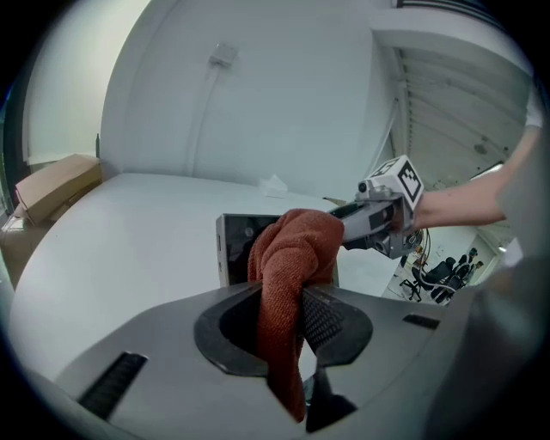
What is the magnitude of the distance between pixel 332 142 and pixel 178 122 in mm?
937

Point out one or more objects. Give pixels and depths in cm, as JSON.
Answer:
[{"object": "rust-red cloth", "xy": [292, 257], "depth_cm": 8.4}]

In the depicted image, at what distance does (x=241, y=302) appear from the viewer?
64mm

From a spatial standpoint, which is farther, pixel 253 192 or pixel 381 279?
pixel 253 192

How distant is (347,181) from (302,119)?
0.965 meters

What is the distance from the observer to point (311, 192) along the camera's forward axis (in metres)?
1.020

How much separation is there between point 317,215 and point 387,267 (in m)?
0.440

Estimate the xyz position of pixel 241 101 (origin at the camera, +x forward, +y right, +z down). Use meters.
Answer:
(0.417, -0.145, -0.481)

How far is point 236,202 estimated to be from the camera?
40.4cm

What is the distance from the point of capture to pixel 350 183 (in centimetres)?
137.5

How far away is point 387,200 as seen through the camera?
0.155m

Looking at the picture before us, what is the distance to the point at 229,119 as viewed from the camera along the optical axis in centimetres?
43.9

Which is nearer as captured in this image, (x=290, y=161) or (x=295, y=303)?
(x=295, y=303)

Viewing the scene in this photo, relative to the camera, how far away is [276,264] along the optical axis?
0.275 feet

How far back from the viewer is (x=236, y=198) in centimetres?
43.0

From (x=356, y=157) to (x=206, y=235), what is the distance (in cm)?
149.1

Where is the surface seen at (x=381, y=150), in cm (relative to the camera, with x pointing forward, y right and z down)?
(138.9, 144.7, -94.0)

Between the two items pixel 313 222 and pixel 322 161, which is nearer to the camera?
pixel 313 222
